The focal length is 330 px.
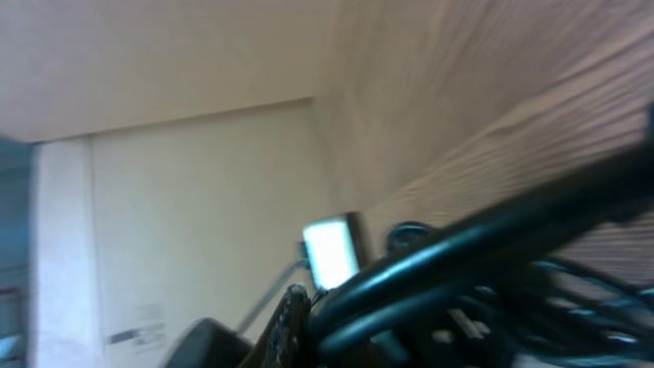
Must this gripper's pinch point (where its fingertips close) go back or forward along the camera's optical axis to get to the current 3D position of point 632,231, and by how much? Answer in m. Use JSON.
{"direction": "forward", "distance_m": 0.091}

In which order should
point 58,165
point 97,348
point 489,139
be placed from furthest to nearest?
point 58,165
point 97,348
point 489,139

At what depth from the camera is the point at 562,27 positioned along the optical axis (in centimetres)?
19.5

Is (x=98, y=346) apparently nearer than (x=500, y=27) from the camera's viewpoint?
No

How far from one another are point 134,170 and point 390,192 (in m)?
0.759

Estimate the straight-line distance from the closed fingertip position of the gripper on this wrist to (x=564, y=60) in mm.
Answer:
210

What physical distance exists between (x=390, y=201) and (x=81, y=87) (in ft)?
2.174

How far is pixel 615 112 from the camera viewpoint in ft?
0.587

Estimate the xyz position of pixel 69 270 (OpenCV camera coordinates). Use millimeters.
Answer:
(-663, 229, 856)

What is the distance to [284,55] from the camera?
0.731m

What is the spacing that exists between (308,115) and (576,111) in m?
0.873

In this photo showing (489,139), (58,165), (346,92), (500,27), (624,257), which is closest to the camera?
(624,257)

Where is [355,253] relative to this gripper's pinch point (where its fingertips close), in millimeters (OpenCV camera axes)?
(18, 6, 99)

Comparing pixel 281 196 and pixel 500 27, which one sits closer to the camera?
pixel 500 27

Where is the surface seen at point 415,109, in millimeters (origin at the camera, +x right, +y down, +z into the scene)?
(108, -86, 394)

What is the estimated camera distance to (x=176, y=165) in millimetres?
951

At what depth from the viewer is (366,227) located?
0.738 metres

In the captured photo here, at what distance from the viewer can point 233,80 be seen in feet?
2.537

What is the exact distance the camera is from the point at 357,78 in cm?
56.2

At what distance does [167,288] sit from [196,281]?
0.076 m

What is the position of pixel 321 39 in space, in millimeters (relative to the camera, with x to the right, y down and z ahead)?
(-6, -304, 704)

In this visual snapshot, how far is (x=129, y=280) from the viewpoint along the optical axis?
85.9cm

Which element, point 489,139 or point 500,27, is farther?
point 489,139

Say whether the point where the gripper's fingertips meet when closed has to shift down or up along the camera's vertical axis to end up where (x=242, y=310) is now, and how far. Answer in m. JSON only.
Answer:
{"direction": "down", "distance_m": 0.300}

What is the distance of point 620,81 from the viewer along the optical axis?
0.173 m

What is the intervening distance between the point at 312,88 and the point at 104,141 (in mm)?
616

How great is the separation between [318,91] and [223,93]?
0.797 ft
